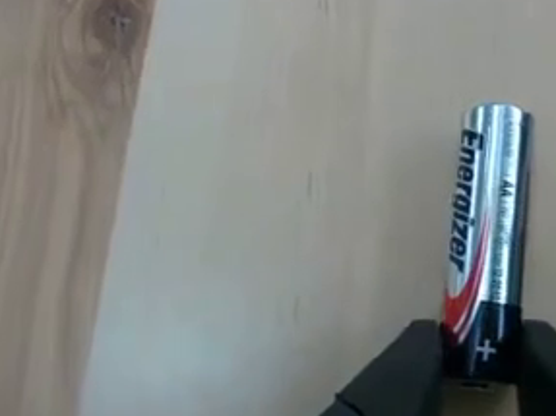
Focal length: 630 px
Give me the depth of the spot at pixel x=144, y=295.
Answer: It's about 11.6 cm away.
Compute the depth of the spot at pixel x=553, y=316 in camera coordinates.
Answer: Depth: 10.6 cm.
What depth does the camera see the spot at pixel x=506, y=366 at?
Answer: That's 9.3 cm.
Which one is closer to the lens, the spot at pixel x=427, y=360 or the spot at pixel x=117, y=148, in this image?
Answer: The spot at pixel x=427, y=360 is nearer the lens.
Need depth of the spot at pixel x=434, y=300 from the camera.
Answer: 10.9 cm or so.
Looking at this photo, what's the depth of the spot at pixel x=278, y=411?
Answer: The camera is 10.8 cm from the spot at pixel x=278, y=411.
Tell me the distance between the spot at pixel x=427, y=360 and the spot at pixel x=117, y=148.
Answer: 7.0 cm or so.
